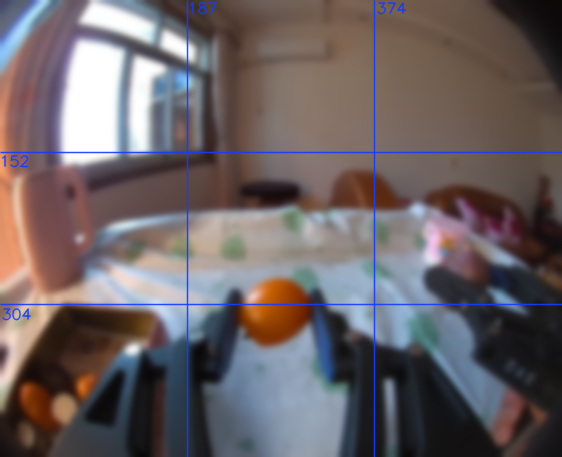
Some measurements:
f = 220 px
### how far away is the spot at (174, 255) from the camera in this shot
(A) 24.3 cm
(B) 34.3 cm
B

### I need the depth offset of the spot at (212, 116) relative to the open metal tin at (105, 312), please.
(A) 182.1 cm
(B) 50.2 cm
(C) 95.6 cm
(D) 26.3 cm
A

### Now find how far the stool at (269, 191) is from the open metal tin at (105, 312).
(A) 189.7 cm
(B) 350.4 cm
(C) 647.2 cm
A

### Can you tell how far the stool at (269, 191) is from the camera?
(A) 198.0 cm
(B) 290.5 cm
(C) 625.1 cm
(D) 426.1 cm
A

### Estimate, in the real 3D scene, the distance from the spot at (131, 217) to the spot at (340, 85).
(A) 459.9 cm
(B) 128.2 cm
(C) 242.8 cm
C

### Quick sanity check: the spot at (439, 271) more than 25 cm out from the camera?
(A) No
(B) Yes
A

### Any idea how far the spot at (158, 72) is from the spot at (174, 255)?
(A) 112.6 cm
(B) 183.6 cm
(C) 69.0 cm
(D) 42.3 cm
B

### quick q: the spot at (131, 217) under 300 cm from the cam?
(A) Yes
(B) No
A

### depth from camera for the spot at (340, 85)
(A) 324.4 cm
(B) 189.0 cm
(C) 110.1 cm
B

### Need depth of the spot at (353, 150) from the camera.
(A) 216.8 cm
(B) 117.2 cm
A

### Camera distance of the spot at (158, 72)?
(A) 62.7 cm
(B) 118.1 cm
B

